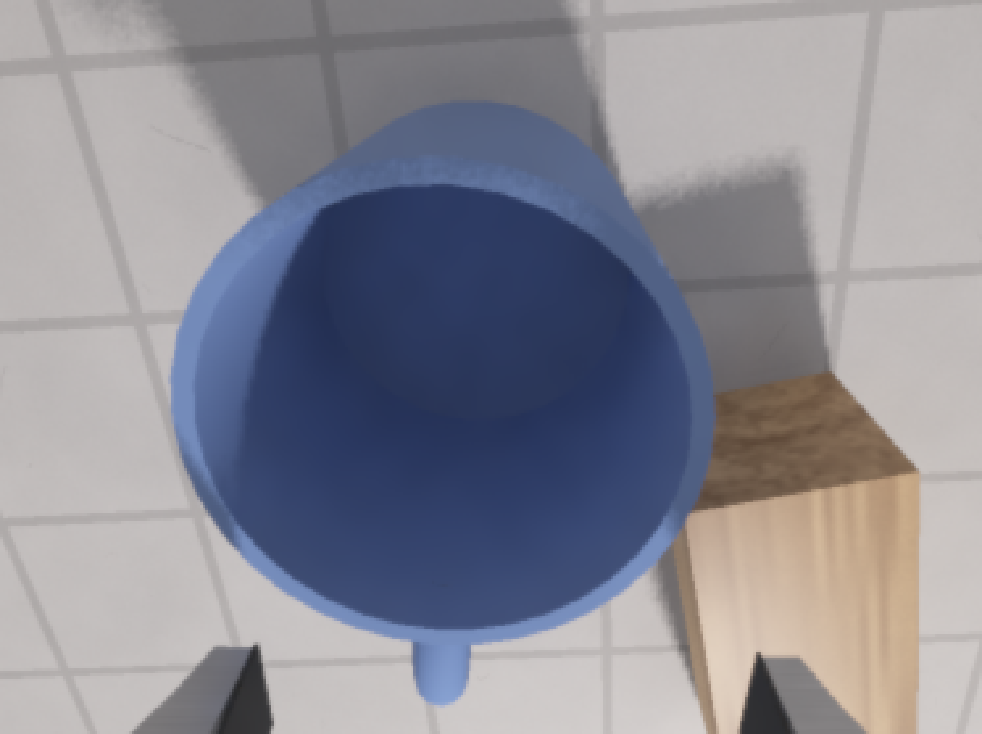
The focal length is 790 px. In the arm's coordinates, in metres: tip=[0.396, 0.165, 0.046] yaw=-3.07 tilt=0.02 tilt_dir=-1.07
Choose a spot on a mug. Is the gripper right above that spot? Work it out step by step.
Mug: at (446, 388)
Spot straight below the gripper: (508, 633)
Error right in the picture ≈ -0.016 m
Error up in the picture ≈ 0.008 m
Picture right, in the arm's axes = (cos(yaw), sin(yaw)) = (cos(-3.07), sin(-3.07)) = (-0.997, -0.072)
Picture up, in the arm's axes = (-sin(yaw), cos(yaw)) = (0.072, -0.997)
Move = error right × picture right + error up × picture up = -0.016 × (-0.997, -0.072) + 0.008 × (0.072, -0.997) = (0.017, -0.007) m
Target = tip + move = (0.396, 0.165) + (0.017, -0.007) = (0.413, 0.158) m
Distance to move = √(0.017² + (-0.007)²) = 0.018 m
Lined up (within 0.02 m)? 0.018 < 0.02, so yes
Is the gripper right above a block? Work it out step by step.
Block: at (801, 569)
Spot straight below the gripper: (508, 633)
Error right in the picture ≈ 0.055 m
Error up in the picture ≈ -0.010 m (measured parallel to the ground, though from here the point appears above the landing spot)
Picture right, in the arm's axes = (cos(yaw), sin(yaw)) = (cos(-3.07), sin(-3.07)) = (-0.997, -0.072)
Picture up, in the arm's axes = (-sin(yaw), cos(yaw)) = (0.072, -0.997)
Move = error right × picture right + error up × picture up = 0.055 × (-0.997, -0.072) + (-0.010) × (0.072, -0.997) = (-0.056, 0.006) m
Target = tip + move = (0.396, 0.165) + (-0.056, 0.006) = (0.340, 0.171) m
Distance to move = √((-0.056)² + 0.006²) = 0.056 m
Lined up (within 0.02 m)? 0.056 ≥ 0.02, so no
